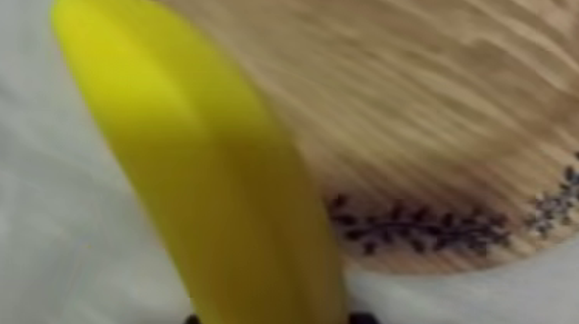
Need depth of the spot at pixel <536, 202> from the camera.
29.2 cm
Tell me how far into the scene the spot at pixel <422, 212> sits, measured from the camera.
30.7 cm
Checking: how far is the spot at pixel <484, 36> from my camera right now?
28.4 cm
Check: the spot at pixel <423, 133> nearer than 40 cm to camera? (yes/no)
yes
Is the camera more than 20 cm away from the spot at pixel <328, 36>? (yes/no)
yes
